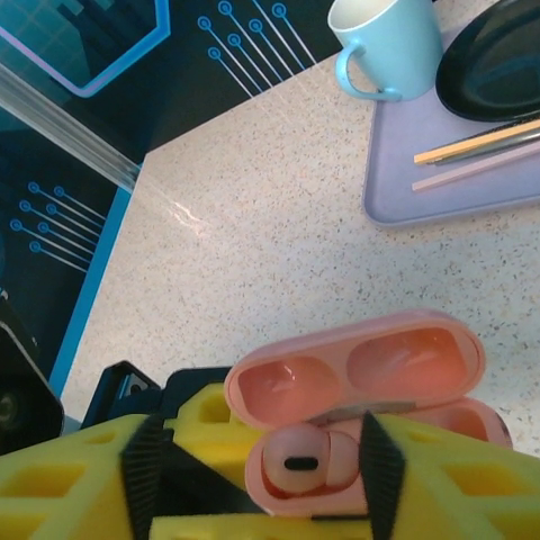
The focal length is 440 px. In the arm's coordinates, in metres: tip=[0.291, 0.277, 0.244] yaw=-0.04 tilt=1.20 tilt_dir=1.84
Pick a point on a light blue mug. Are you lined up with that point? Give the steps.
Light blue mug: at (387, 45)
Spot straight below the gripper: (290, 449)
Gap right in the picture ≈ 0.031 m
Gap up in the picture ≈ 0.358 m
Picture right, in the arm's axes = (cos(yaw), sin(yaw)) = (cos(-0.04), sin(-0.04)) = (0.999, -0.040)
Picture up, in the arm's axes = (-sin(yaw), cos(yaw)) = (0.040, 0.999)
Move = gap right × picture right + gap up × picture up = 0.031 × (0.999, -0.040) + 0.358 × (0.040, 0.999) = (0.045, 0.356) m
New position = tip + move = (0.291, 0.277) + (0.045, 0.356) = (0.336, 0.633) m
Length of the move = √(0.045² + 0.356²) = 0.359 m
Lined up (within 0.02 m)? 0.359 ≥ 0.02, so no
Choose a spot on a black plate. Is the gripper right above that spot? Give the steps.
Black plate: at (533, 56)
Spot straight below the gripper: (290, 449)
Gap right in the picture ≈ 0.121 m
Gap up in the picture ≈ 0.323 m
Picture right, in the arm's axes = (cos(yaw), sin(yaw)) = (cos(-0.04), sin(-0.04)) = (0.999, -0.040)
Picture up, in the arm's axes = (-sin(yaw), cos(yaw)) = (0.040, 0.999)
Move = gap right × picture right + gap up × picture up = 0.121 × (0.999, -0.040) + 0.323 × (0.040, 0.999) = (0.134, 0.318) m
New position = tip + move = (0.291, 0.277) + (0.134, 0.318) = (0.425, 0.595) m
Length of the move = √(0.134² + 0.318²) = 0.345 m
Lined up (within 0.02 m)? 0.345 ≥ 0.02, so no
